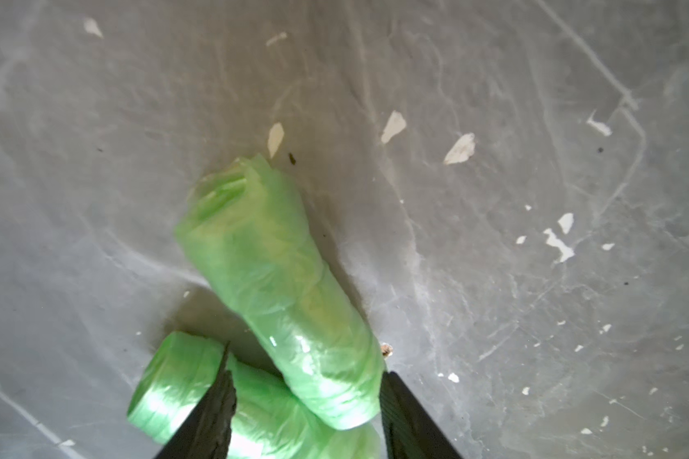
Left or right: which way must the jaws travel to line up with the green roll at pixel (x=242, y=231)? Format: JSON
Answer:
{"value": "left"}
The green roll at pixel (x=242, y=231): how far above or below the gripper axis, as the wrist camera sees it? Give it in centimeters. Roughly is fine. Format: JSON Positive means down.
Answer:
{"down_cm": -5}
